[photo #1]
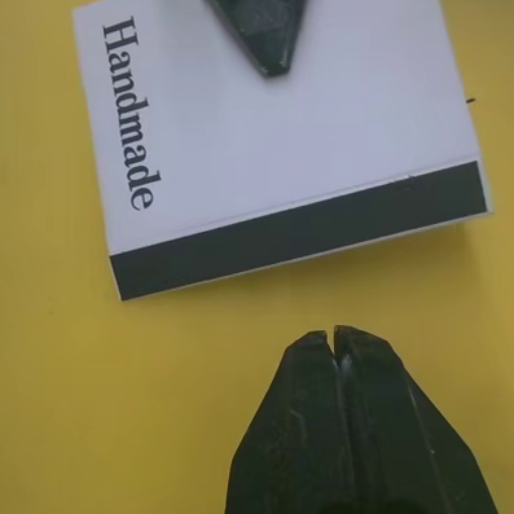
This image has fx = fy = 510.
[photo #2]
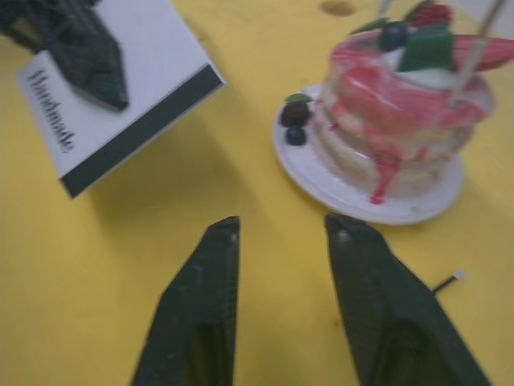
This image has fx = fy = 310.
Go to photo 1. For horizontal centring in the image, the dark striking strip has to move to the left.
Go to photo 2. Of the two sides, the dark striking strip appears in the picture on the left.
